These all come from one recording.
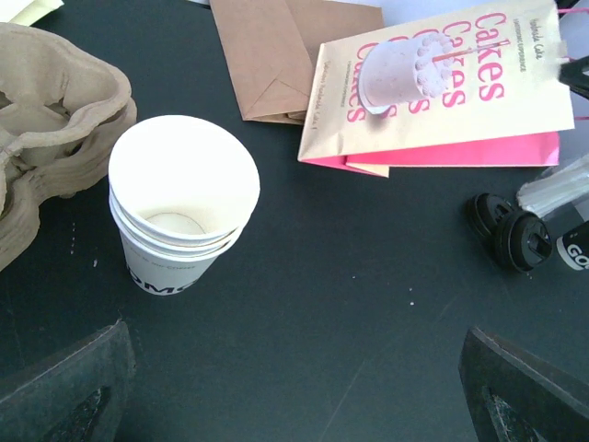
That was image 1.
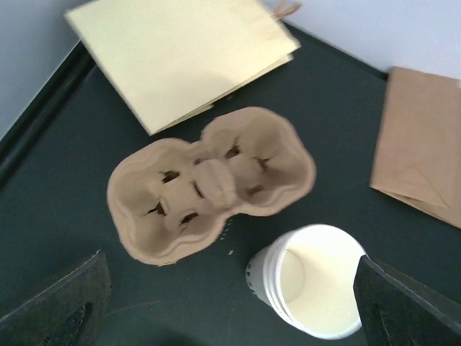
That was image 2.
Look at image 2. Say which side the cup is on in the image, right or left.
right
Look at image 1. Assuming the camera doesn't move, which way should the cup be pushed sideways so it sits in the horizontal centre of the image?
right
